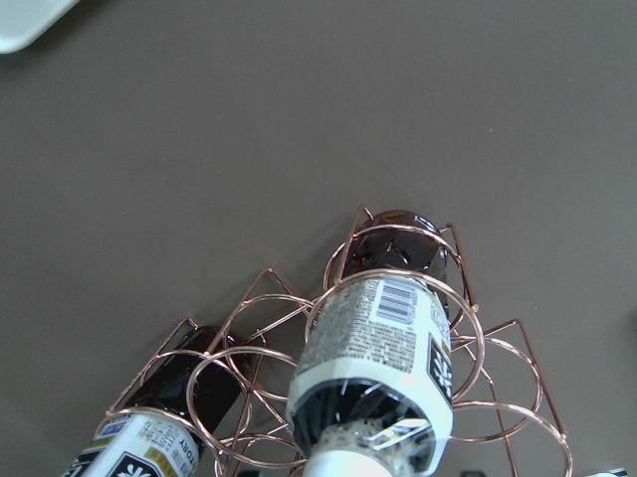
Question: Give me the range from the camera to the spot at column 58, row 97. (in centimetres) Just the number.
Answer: 30.9

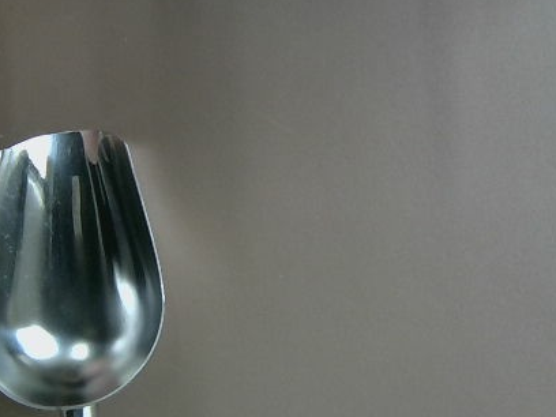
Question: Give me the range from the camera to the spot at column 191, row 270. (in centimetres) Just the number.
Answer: 36.0

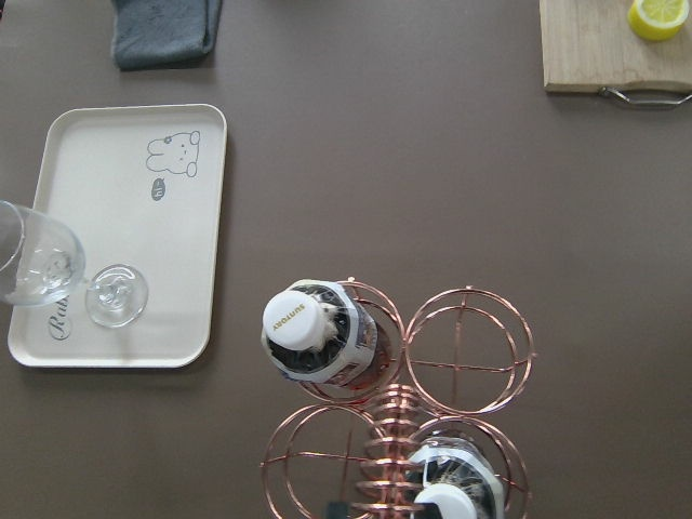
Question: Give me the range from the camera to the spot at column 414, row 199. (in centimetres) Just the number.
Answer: 55.5

